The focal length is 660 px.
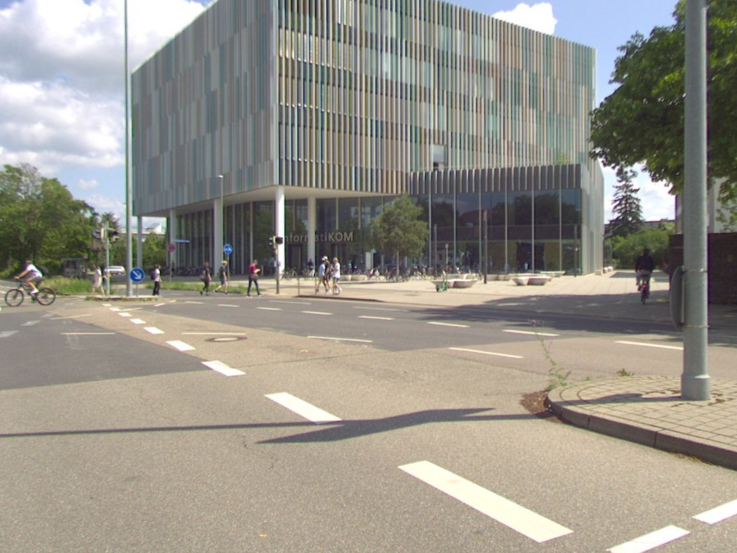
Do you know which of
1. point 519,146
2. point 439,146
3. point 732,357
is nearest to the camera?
point 732,357

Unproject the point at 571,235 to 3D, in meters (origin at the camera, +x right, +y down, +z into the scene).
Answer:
(18.64, -3.69, 59.52)

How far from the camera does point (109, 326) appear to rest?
1719cm

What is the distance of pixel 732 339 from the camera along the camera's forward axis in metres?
12.8

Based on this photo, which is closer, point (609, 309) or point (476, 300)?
point (609, 309)

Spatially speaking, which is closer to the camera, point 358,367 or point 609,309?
point 358,367

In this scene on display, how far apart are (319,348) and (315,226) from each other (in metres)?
58.5

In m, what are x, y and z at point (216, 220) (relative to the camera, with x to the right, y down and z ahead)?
(-15.96, -5.71, 69.62)

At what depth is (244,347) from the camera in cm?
1169

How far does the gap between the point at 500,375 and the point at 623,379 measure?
1.56 metres

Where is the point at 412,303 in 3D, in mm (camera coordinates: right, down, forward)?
(1924, 1151, 28573)

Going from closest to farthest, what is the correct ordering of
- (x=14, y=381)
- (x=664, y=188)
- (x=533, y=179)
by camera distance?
(x=14, y=381)
(x=664, y=188)
(x=533, y=179)

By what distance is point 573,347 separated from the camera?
1124cm

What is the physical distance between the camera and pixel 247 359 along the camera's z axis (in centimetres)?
1025

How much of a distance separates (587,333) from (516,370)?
6562mm

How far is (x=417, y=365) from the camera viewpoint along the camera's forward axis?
903 cm

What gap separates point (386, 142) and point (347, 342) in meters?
53.3

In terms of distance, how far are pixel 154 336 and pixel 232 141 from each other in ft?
173

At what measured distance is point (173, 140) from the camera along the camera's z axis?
7868 cm

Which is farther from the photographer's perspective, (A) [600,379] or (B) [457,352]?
(B) [457,352]

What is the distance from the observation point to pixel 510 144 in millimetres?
73524

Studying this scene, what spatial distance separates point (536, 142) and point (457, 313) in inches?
2258

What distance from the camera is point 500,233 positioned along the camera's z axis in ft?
203
